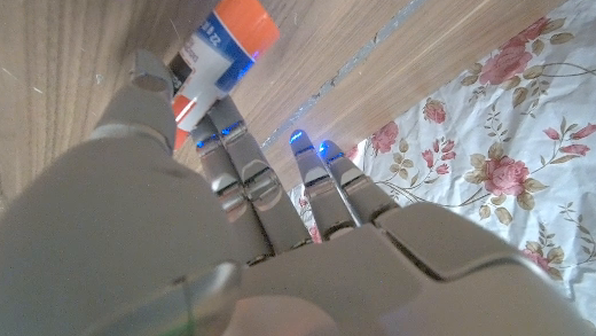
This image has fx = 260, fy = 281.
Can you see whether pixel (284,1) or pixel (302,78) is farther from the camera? Pixel (302,78)
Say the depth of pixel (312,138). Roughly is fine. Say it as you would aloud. Seventeen inches
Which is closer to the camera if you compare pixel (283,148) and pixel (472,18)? Pixel (472,18)
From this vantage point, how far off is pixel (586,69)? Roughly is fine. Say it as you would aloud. Thirteen inches
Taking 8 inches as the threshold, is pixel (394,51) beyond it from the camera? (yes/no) Yes
